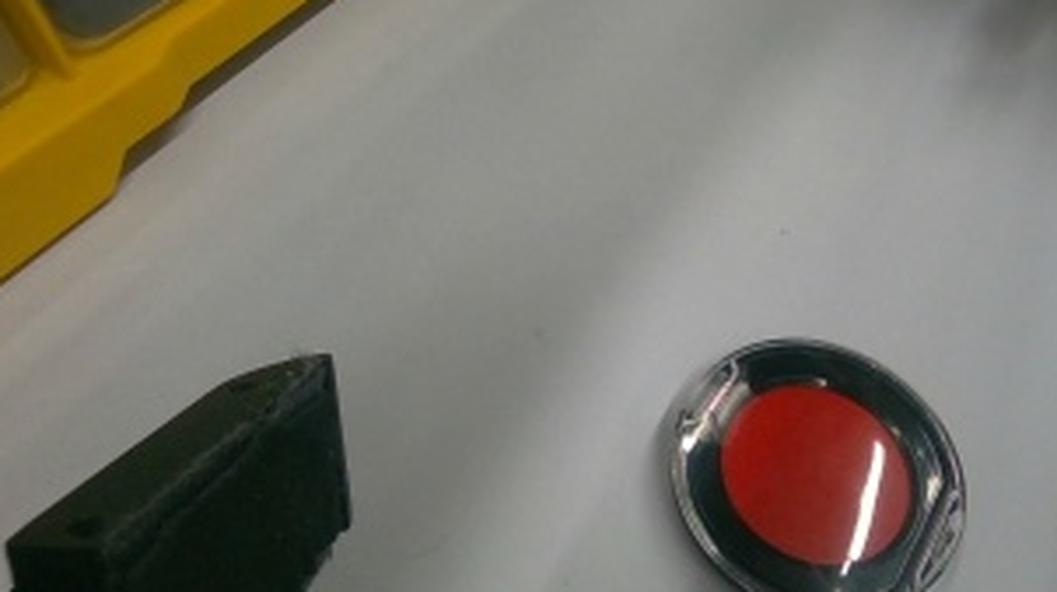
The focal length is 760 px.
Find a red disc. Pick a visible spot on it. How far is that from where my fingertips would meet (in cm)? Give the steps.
Where the fingertips would meet: pixel (709, 383), depth ≈ 11.4 cm
Red disc: pixel (817, 474), depth ≈ 16.2 cm
Ahead = object depth - fingertip depth = 16.2 - 11.4 = 4.8 cm
Right of the fingertips ≈ 2.7 cm
Down from the fingertips ≈ 2.3 cm
Total distance = sqrt(ahead^2 + right^2 + down^2) = sqrt(4.8^2 + 2.7^2 + 2.3^2) = 6.0 cm
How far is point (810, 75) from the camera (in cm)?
25.7
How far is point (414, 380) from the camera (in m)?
0.174
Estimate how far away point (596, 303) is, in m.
0.192
